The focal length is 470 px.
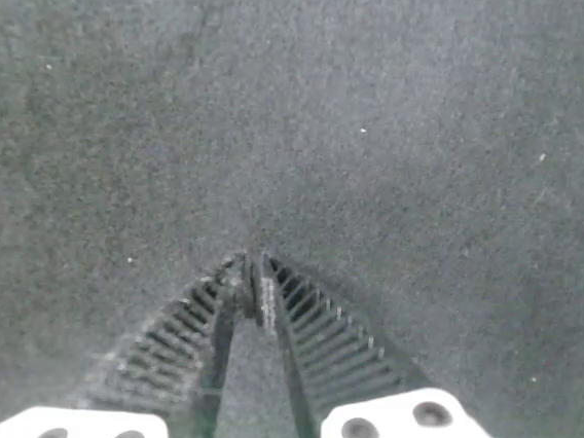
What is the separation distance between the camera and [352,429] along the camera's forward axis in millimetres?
77

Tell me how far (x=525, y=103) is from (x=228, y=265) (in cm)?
8.8

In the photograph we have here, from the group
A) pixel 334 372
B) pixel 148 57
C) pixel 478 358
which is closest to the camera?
pixel 334 372

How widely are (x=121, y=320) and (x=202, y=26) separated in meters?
0.08

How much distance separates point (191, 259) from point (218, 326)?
0.03 metres

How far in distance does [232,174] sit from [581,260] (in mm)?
99

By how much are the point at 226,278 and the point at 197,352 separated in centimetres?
2.4

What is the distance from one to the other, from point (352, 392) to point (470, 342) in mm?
64

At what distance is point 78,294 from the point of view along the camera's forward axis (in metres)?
0.13

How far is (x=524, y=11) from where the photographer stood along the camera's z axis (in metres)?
0.12

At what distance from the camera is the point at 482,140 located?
0.12 meters

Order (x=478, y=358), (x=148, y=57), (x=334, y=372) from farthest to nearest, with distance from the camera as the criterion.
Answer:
(x=478, y=358)
(x=148, y=57)
(x=334, y=372)

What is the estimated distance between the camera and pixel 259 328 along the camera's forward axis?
129mm

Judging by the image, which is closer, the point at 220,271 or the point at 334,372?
the point at 334,372

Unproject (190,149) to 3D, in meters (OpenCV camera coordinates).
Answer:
(-0.026, -0.018, 0.120)

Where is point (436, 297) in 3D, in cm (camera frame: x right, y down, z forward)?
(4.0, 2.2, 13.2)

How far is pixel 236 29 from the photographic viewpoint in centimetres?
11.4

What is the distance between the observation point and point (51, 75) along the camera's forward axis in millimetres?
115

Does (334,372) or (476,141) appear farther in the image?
(476,141)

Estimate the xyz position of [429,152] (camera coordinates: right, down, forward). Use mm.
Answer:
(36, -18, 123)

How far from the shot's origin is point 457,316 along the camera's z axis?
5.27 inches

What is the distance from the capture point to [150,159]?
121 mm

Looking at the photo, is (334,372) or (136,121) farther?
(136,121)
